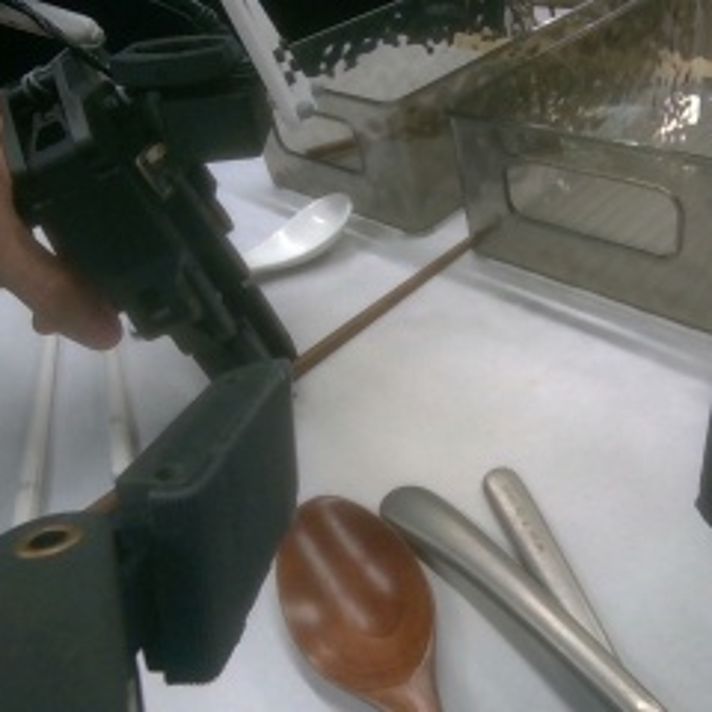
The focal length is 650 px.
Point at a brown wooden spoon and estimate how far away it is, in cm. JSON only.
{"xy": [360, 591], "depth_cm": 18.2}
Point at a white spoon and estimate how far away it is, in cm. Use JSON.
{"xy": [292, 232], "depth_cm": 36.2}
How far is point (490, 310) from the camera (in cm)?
30.2
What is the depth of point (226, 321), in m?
0.23
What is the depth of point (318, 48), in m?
0.43
